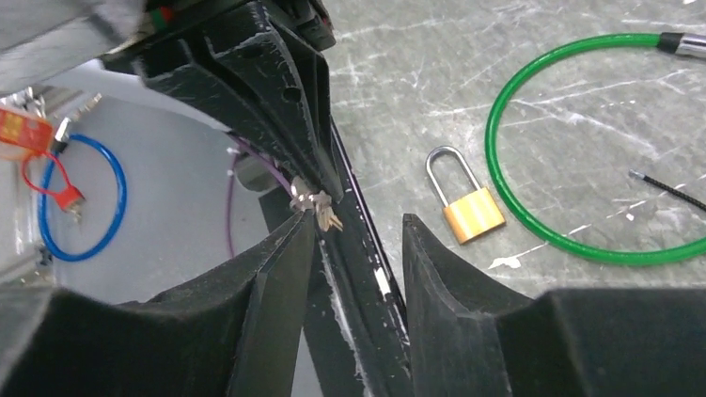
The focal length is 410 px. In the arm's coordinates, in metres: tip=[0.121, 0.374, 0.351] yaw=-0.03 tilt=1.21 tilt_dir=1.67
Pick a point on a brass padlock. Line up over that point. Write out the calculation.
Brass padlock: pixel (473, 214)
Spot straight below the gripper: (466, 275)
Offset right in the picture: about 0.014 m
Offset up in the picture: about 0.065 m
Picture right, in the arm's axes = (cos(yaw), sin(yaw)) = (cos(-0.03), sin(-0.03)) = (1.000, -0.030)
Picture up, in the arm's axes = (-sin(yaw), cos(yaw)) = (0.030, 1.000)
Move = offset right * picture right + offset up * picture up = 0.014 * (1.000, -0.030) + 0.065 * (0.030, 1.000) = (0.016, 0.065) m
Target = tip + move = (0.121, 0.374) + (0.016, 0.065) = (0.137, 0.439) m
Distance to move = sqrt(0.016^2 + 0.065^2) = 0.067 m
Already lined up (within 0.02 m)? 0.067 >= 0.02, so no
